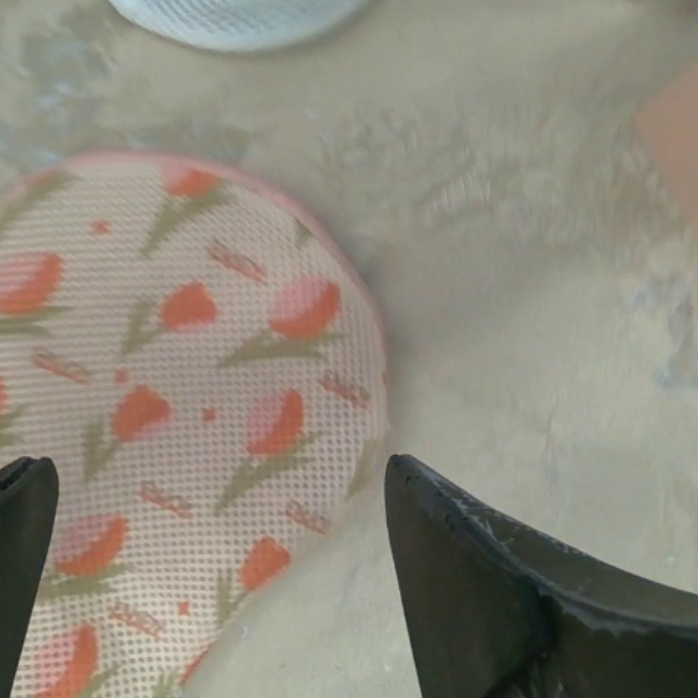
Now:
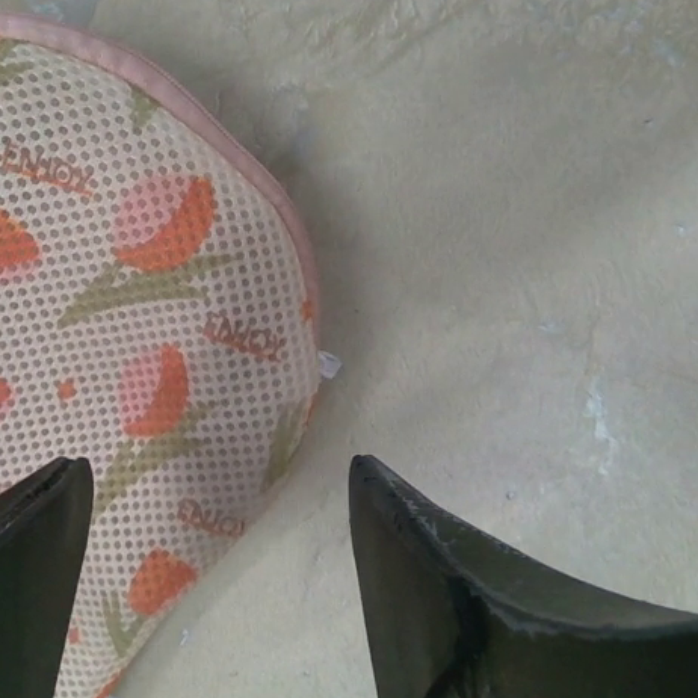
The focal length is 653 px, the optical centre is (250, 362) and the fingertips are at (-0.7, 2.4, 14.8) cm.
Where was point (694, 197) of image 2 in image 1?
[611, 342]
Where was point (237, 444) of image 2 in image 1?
[333, 463]
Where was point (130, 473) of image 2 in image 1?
[249, 481]
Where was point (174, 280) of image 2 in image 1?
[306, 345]
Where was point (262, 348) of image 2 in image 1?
[356, 398]
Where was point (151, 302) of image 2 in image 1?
[286, 359]
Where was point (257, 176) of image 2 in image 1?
[362, 287]
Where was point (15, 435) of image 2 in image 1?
[165, 445]
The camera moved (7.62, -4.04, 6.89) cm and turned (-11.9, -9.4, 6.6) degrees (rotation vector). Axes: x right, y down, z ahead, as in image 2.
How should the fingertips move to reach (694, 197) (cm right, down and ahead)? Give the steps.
In image 1: (611, 342)
Lens distortion: small
Without the rotation = (611, 342) rotated by (11.9, 9.4, -6.6) degrees = (770, 137)
Parallax in x = 770 − 694 = 76 px
Pixels from centre = 770 − 250 = 520 px
Depth = (focal length × move right − pixels from centre × move ahead) / parallax = (653 × 7.62 − 520 × 6.89) / 76 = (4975.86 − 3582.8) / 76 = 1393.06 / 76 = 18.3 cm
Right of the camera ≈ 12.6 cm
Down from the camera ≈ -4.7 cm
From the fingertips = (right, down, depth) − fingertips = (12.6, -4.7, 18.3) − (-0.7, 2.4, 14.8) = (13.3, -7.1, 3.5) cm
Would the fingertips close on that exact spot? no
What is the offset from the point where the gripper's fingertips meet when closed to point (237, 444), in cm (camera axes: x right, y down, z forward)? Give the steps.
In image 1: (333, 463)
Lens distortion: small
Without the rotation = (333, 463) rotated by (11.9, 9.4, -6.6) degrees = (448, 311)
Parallax in x = 448 − 237 = 211 px
Pixels from centre = 448 − 250 = 198 px
Depth = (focal length × move right − pixels from centre × move ahead) / parallax = (653 × 7.62 − 198 × 6.89) / 211 = (4975.86 − 1364.22) / 211 = 3611.64 / 211 = 17.1 cm
Right of the camera = (x − centre x) × depth / focal length = (237 − 250) × 17.1 / 653 = -0.3 cm
Down from the camera = (y − centre y) × depth / focal length = (444 − 362) × 17.1 / 653 = 2.1 cm
From the fingertips = (right, down, depth) − fingertips = (-0.3, 2.1, 17.1) − (-0.7, 2.4, 14.8) = (0.4, -0.3, 2.3) cm
Would the fingertips close on that exact spot? no
